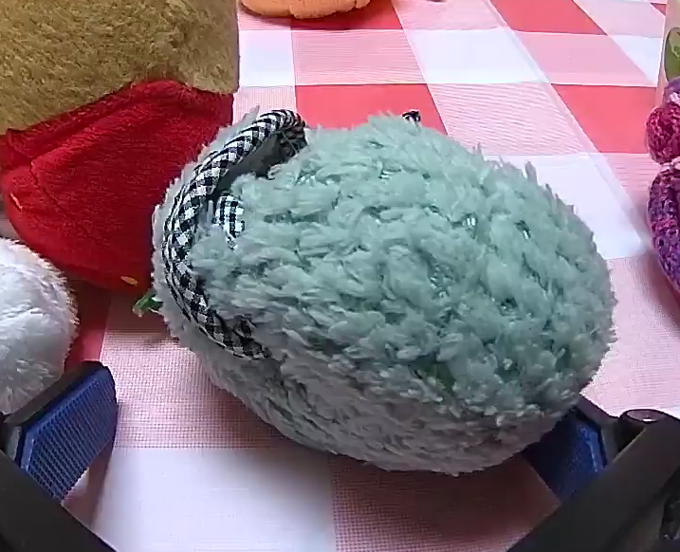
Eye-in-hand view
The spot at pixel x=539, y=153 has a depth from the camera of 254 millimetres.
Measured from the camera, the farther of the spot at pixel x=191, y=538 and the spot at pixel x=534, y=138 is the spot at pixel x=534, y=138.
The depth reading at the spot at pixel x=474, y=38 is 328 millimetres.
